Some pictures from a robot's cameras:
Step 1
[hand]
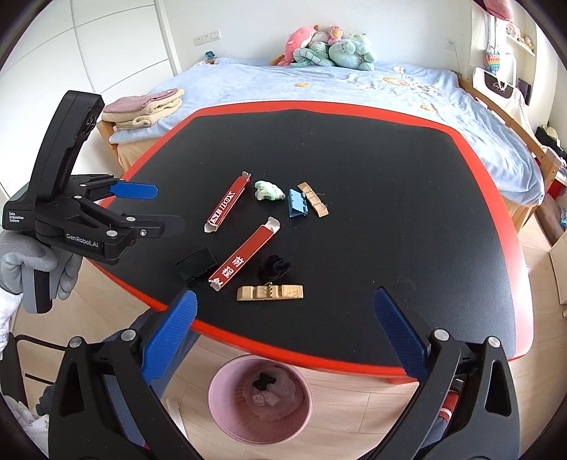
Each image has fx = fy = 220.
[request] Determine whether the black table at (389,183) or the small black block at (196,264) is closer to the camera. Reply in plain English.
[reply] Closer: the small black block
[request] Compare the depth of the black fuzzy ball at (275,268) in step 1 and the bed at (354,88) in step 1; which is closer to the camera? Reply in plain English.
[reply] The black fuzzy ball, by the look of it.
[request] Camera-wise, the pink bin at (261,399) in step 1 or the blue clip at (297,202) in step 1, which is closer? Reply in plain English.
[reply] It's the blue clip.
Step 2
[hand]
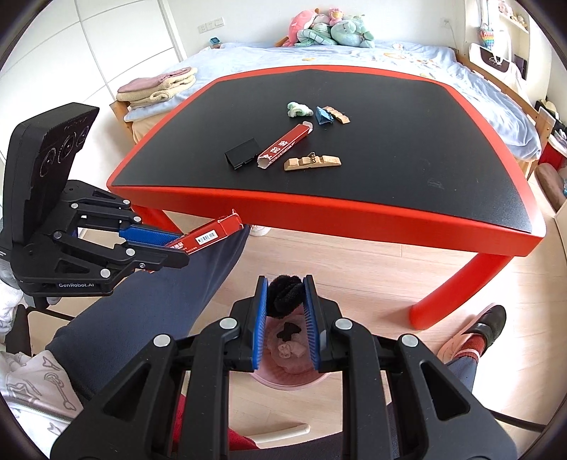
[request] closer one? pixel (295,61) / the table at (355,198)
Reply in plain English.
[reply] The table at (355,198) is closest.
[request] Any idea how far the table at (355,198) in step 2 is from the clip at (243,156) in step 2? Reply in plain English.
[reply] They're about 5 inches apart.
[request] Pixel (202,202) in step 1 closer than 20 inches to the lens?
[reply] yes
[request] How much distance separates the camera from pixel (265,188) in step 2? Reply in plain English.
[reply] Somewhere near 8 inches.
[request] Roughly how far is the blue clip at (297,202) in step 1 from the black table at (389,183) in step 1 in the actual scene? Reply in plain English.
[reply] 5 inches or so.
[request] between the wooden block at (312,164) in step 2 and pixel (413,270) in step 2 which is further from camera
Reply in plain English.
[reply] Pixel (413,270) in step 2 is more distant.
